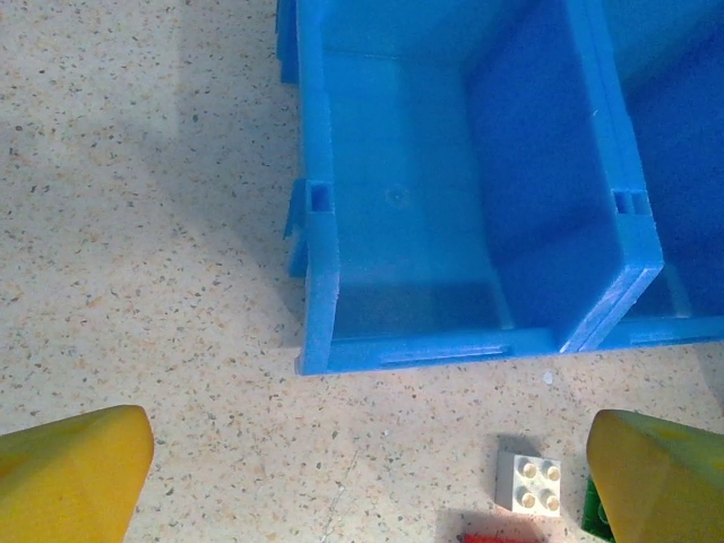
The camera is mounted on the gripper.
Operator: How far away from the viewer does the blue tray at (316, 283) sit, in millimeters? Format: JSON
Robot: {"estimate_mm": 165}
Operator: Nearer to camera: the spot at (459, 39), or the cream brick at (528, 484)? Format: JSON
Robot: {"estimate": "cream brick at (528, 484)"}
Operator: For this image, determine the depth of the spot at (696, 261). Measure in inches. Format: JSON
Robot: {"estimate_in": 13}
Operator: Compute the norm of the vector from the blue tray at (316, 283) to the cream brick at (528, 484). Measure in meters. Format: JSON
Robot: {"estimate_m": 0.19}
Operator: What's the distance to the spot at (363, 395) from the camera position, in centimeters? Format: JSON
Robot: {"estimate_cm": 27}
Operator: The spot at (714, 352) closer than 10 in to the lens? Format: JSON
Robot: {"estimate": false}
